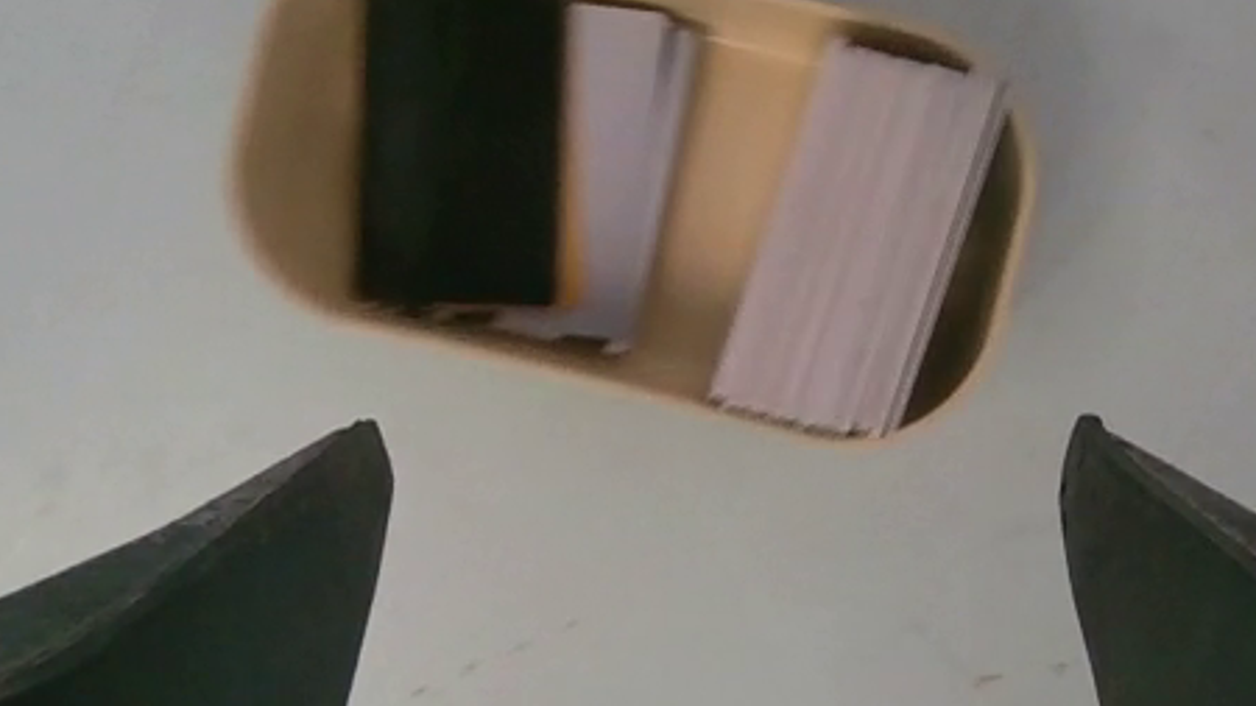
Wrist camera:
Of the black card seen at (456, 132) or the credit cards seen at (858, 238), which one would someone be wrong to call the one on the right in this photo?
the black card
To switch this shot from landscape to portrait, suppose you rotate it a quarter turn to the right, clockwise. Would the credit cards seen at (858, 238) then sit below or above the black card seen at (456, 132)?
below
